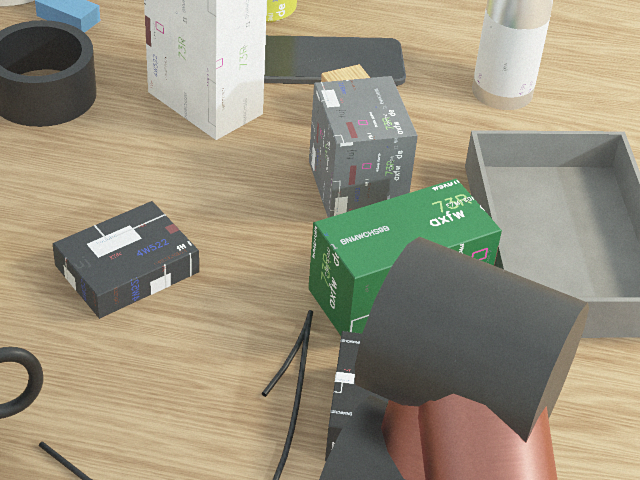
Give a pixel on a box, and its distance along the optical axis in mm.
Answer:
(126, 258), 966 mm

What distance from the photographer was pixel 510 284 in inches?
23.69

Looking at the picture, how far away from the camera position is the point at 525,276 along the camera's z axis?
100.9 cm

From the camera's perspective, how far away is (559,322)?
585mm

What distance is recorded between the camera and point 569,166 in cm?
111.2

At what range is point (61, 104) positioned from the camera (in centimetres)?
110.6

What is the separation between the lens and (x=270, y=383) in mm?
912

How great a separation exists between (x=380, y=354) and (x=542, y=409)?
0.266ft

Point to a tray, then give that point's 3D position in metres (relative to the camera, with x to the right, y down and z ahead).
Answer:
(566, 216), at (0.209, -0.020, 1.065)

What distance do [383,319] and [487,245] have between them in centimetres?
36.5

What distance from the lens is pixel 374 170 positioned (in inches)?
40.00

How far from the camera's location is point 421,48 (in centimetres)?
123.8

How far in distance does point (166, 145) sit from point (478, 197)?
27.7cm

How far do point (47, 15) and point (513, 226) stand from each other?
509 mm

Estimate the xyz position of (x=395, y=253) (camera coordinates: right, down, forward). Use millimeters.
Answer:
(55, 10, 919)

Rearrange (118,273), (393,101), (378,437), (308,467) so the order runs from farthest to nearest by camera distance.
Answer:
(393,101), (118,273), (308,467), (378,437)

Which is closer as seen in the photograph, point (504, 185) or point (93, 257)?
point (93, 257)

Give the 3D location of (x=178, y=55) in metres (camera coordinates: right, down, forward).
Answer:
(-0.123, -0.160, 1.094)

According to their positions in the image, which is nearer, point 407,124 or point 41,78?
point 407,124
